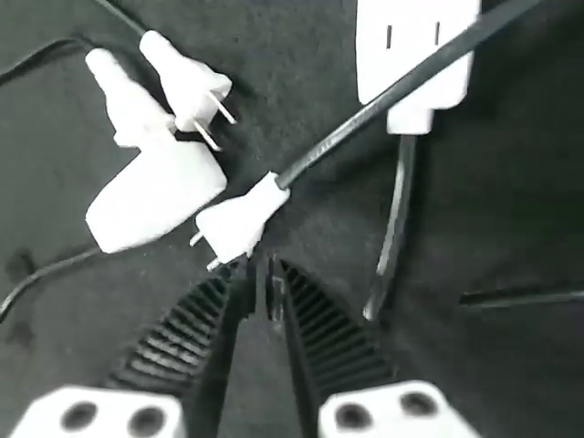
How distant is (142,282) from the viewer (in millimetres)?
192

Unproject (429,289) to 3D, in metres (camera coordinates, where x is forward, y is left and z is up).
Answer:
(0.139, -0.048, -0.026)

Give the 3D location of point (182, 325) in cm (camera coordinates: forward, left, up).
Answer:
(9.9, 2.5, -2.7)

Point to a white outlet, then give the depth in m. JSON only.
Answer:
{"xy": [417, 44], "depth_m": 0.110}

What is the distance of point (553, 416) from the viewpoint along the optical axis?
132mm

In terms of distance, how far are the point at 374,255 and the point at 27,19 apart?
184 millimetres

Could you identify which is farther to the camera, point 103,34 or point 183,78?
point 103,34

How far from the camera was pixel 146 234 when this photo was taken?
0.547 feet

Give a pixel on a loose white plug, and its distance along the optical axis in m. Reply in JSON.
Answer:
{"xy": [239, 224], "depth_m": 0.144}

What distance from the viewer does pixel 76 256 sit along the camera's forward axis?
20.7 cm

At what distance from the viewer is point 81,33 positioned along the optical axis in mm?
175

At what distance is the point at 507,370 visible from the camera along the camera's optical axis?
135mm

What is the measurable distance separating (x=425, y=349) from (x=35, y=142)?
196 millimetres

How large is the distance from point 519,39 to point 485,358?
0.098 metres

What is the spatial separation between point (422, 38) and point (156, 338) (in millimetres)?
99

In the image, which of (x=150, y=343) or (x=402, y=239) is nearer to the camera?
(x=150, y=343)

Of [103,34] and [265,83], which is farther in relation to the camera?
[103,34]

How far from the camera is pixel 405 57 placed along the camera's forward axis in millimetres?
112

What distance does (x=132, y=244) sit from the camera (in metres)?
0.169
